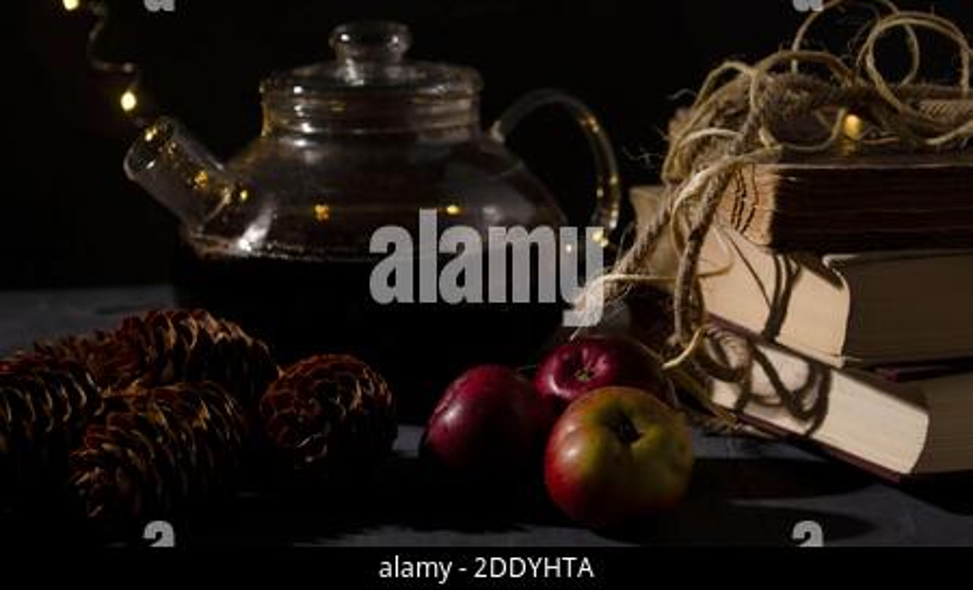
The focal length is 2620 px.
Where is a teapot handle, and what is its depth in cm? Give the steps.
Pixel: (593, 141)
Edges: (526, 96), (619, 208)
Size in the image = sqrt((619 - 526)^2 + (208 - 96)^2) = 146 px
True size: about 6.3 cm
Distance = focal length * true size / size in the image = 2620 * 6.3 / 146 = 113.1 cm
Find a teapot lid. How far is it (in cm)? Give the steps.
Pixel: (375, 68)
Edges: (264, 81), (474, 70)
Size in the image = sqrt((474 - 264)^2 + (81 - 70)^2) = 210 px
True size: about 8.5 cm
Distance = focal length * true size / size in the image = 2620 * 8.5 / 210 = 106.0 cm
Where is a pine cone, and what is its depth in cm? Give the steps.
Pixel: (158, 450)
Edges: (74, 491), (243, 411)
Size in the image = sqrt((243 - 74)^2 + (491 - 411)^2) = 187 px
True size: about 6.4 cm
Distance = focal length * true size / size in the image = 2620 * 6.4 / 187 = 89.7 cm
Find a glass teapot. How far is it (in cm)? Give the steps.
Pixel: (351, 191)
Edges: (182, 230), (606, 143)
Size in the image = sqrt((606 - 182)^2 + (230 - 143)^2) = 433 px
True size: about 17.2 cm
Distance = focal length * true size / size in the image = 2620 * 17.2 / 433 = 104.1 cm
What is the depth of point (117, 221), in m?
1.316
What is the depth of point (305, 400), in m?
0.930
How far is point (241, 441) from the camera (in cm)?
92.1
